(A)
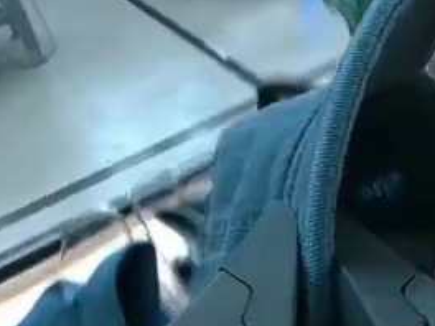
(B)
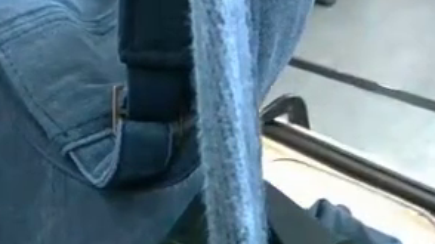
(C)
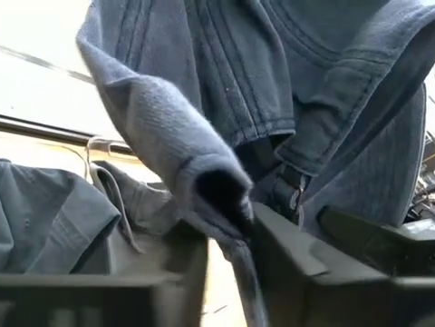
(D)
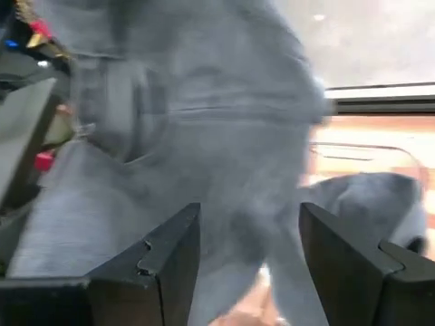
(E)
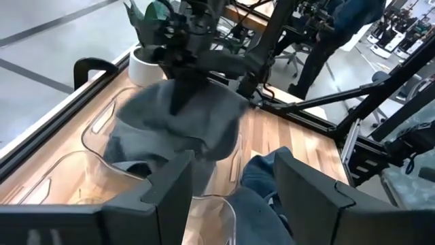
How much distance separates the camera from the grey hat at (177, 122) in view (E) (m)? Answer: about 0.37 meters
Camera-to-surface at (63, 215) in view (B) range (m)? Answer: about 0.16 meters
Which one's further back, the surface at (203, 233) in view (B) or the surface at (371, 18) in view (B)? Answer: the surface at (371, 18) in view (B)
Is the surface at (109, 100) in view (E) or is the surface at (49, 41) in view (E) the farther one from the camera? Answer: the surface at (49, 41) in view (E)
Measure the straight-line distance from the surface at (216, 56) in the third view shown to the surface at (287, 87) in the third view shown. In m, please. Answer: about 0.05 meters
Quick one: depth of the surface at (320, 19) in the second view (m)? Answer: about 3.13 meters
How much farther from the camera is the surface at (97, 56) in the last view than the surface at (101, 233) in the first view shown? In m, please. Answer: 1.54 meters
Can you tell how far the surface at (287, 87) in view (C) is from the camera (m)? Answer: about 0.17 meters
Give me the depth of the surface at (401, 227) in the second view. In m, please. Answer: about 0.50 meters
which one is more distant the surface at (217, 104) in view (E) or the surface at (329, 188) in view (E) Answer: the surface at (217, 104) in view (E)
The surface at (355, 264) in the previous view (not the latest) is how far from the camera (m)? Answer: about 0.07 meters
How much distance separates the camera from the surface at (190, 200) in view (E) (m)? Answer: about 0.09 meters
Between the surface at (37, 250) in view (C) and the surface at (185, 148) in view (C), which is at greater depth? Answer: the surface at (37, 250) in view (C)
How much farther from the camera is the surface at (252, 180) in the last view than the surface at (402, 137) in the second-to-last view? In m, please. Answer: 0.11 meters
